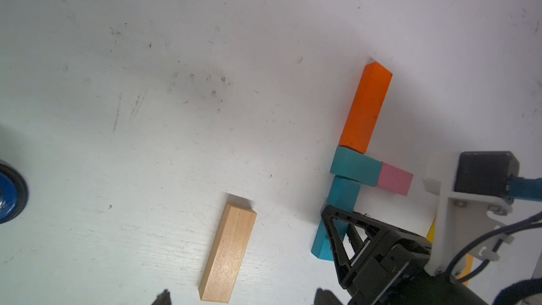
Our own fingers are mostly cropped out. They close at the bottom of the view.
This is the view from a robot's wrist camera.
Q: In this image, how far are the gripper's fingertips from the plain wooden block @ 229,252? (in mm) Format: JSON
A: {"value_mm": 117}
